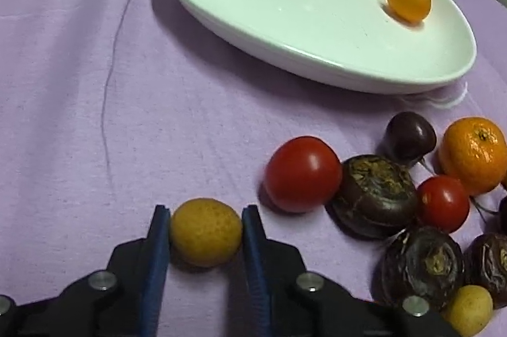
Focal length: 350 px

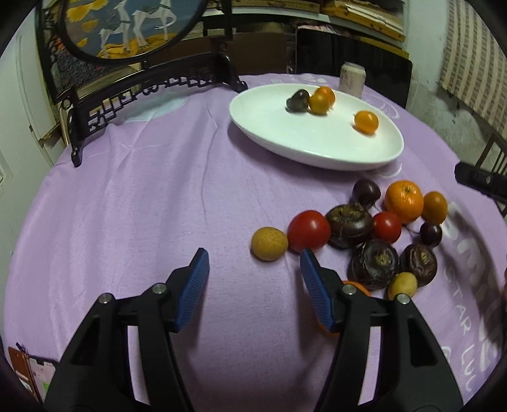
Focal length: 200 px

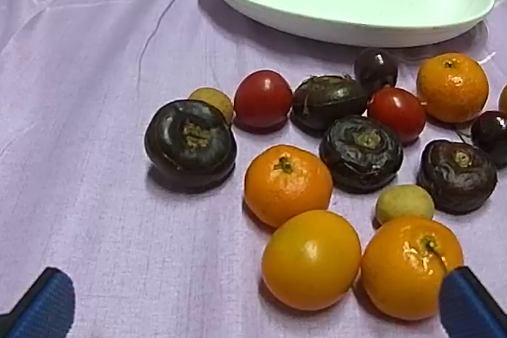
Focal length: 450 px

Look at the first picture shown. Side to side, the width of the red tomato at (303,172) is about 3.4 cm.
